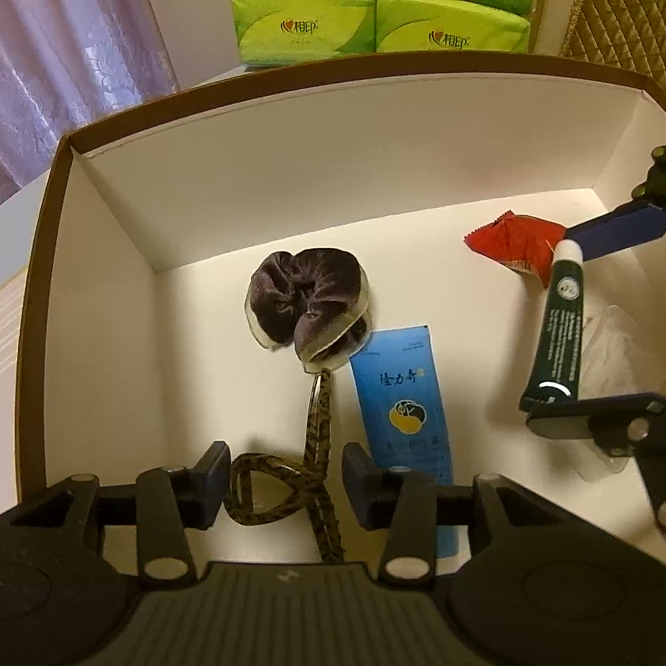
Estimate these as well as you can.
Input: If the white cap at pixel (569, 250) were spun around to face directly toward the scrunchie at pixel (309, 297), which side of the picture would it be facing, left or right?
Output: Left.
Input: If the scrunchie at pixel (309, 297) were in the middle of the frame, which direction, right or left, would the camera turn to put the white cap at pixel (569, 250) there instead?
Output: Right.
